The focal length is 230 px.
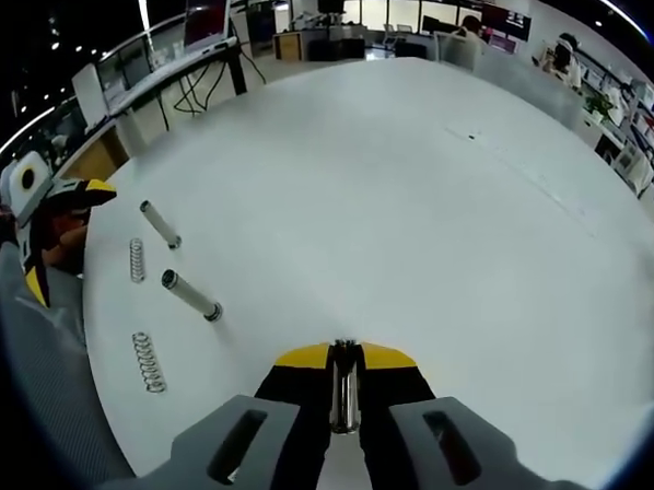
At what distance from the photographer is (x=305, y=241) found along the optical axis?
0.188 metres

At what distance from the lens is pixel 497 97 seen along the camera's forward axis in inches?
17.56

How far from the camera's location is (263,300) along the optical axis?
0.161m

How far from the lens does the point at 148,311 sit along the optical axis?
0.159m

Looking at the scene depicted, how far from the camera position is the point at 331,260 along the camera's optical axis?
17.6cm

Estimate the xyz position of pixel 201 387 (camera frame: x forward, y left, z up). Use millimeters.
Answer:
(124, 90, -101)

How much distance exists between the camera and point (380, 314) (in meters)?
0.149

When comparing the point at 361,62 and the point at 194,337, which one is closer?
the point at 194,337

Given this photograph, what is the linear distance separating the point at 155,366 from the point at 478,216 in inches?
12.62

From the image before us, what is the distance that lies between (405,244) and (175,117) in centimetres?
93.6

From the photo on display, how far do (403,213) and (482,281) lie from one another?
0.092 m

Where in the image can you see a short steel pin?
(343, 395)

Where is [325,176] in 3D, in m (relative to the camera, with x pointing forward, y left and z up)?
(0.235, 0.002, 0.071)

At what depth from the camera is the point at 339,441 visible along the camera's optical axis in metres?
0.101

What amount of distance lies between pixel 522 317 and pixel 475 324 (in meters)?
0.049

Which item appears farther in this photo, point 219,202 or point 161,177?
point 161,177

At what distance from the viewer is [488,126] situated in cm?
31.0

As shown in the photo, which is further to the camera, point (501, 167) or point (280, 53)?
point (280, 53)
